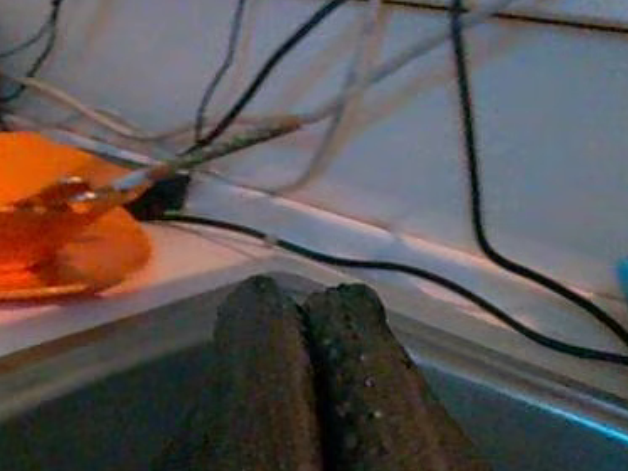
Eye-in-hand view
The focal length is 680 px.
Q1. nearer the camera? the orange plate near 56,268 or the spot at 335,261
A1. The orange plate near 56,268, I think.

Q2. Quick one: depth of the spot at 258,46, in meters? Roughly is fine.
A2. About 0.52 meters.

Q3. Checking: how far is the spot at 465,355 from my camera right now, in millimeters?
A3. Approximately 407 millimeters.

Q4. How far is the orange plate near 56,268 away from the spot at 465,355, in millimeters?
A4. Around 250 millimeters, point to point.

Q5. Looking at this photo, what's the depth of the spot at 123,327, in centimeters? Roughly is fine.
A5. Depth: 36 centimeters.

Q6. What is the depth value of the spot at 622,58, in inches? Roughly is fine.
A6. It's 16 inches away.

